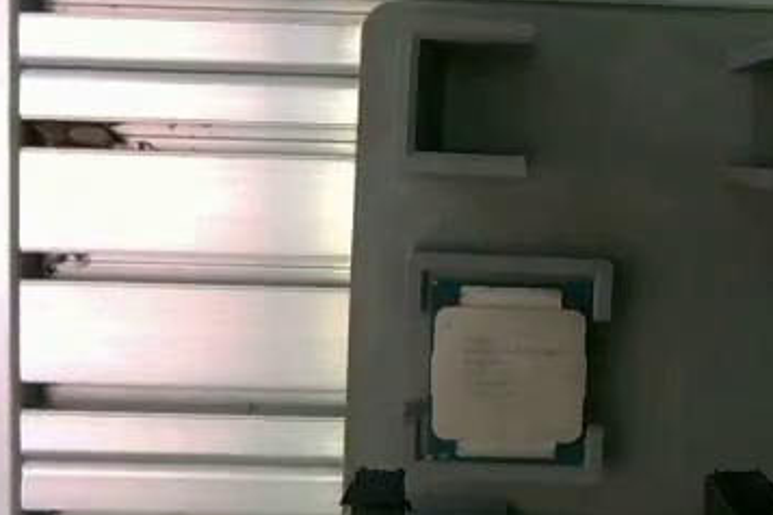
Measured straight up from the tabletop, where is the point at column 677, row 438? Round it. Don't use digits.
Zero inches

